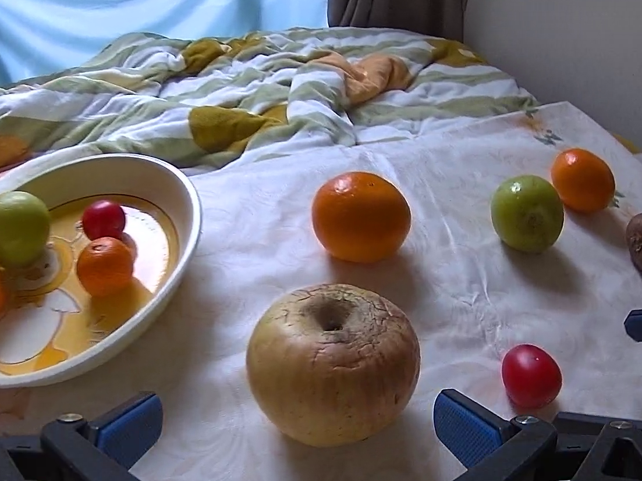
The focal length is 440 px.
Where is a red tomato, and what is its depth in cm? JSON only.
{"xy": [530, 376], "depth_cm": 18.4}
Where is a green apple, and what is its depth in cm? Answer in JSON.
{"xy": [15, 226], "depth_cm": 23.4}
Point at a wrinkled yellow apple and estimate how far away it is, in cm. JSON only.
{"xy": [332, 363], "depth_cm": 15.0}
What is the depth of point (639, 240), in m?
0.24
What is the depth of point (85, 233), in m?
0.26
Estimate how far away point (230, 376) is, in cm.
21.3
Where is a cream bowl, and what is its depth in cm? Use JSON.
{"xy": [180, 215], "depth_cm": 26.5}
